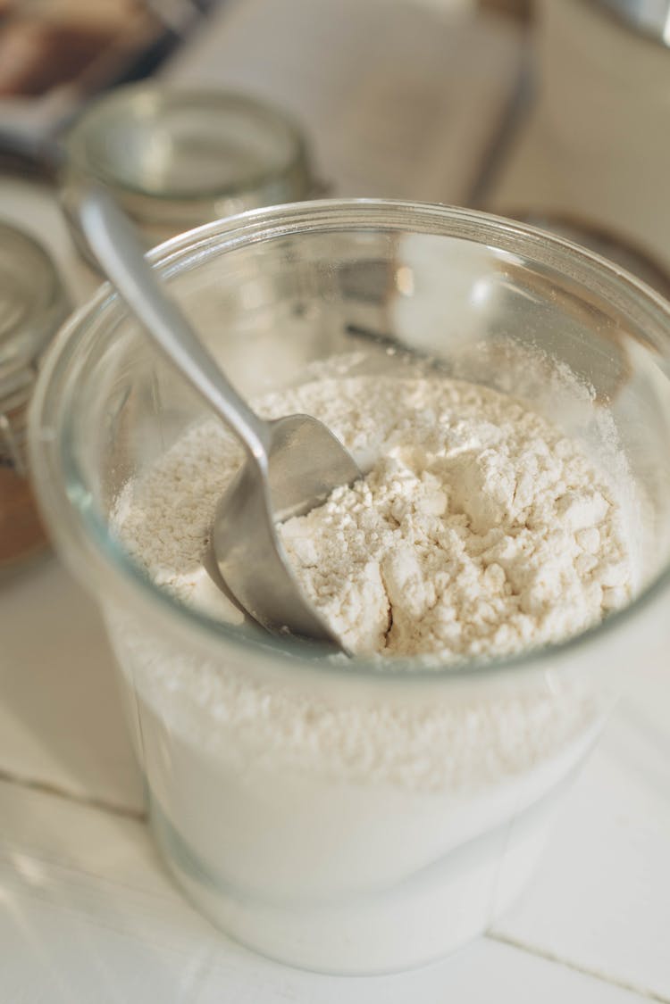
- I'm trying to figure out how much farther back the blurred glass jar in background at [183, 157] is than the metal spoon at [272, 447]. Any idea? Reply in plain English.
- 0.171 metres more distance.
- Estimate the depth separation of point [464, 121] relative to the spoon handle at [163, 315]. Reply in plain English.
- Point [464, 121] is farther by 0.275 metres.
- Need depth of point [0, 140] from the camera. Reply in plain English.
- About 0.503 metres from the camera.
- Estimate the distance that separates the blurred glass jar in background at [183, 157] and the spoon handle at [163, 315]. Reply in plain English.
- Around 0.221 metres, point to point.
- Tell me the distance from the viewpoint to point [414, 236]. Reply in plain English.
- It's about 0.310 metres away.
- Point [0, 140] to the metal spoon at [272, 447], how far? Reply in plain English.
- My estimate is 0.262 metres.
